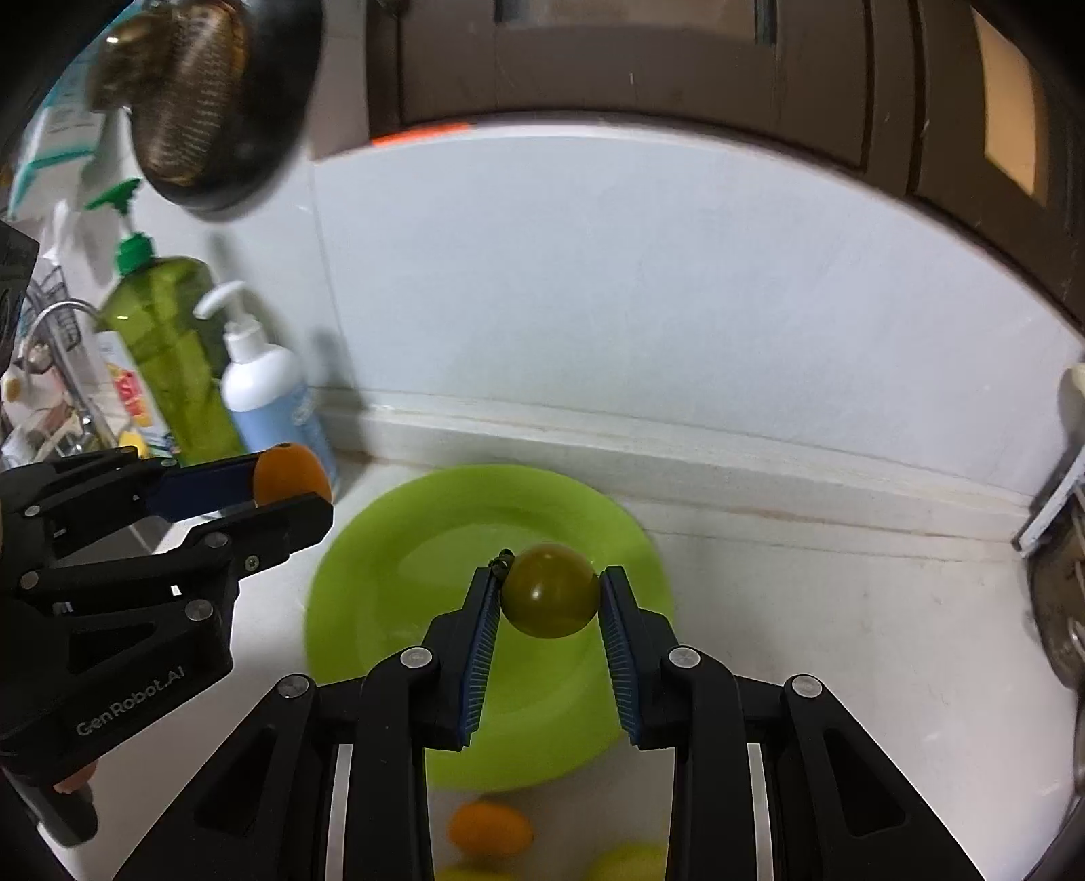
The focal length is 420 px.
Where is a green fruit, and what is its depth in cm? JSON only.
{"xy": [551, 588], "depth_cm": 10.8}
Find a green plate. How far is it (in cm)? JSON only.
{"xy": [405, 561], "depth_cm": 26.4}
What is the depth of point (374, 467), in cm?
33.9
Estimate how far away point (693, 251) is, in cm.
20.0
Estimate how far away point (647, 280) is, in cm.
21.9
